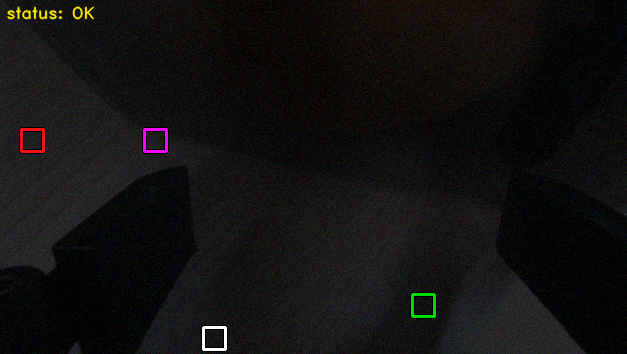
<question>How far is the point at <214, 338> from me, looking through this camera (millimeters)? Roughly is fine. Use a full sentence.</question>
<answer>The distance from the camera to the point at <214, 338> is 105 millimeters.</answer>
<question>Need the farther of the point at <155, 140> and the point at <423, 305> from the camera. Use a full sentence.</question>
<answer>Ranking the point at <155, 140> and the point at <423, 305> by depth, the farther comes out as the point at <155, 140>.</answer>
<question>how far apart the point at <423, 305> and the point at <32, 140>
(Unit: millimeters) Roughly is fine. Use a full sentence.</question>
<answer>Measured point to point, the point at <423, 305> and the point at <32, 140> are 147 millimeters apart.</answer>
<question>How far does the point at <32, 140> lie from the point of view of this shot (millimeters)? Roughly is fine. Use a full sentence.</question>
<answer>The point at <32, 140> has a depth from the camera of 130 millimeters.</answer>
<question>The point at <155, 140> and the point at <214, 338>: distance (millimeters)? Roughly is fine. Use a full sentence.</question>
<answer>A string stretched from the point at <155, 140> to the point at <214, 338> would measure 72 millimeters.</answer>
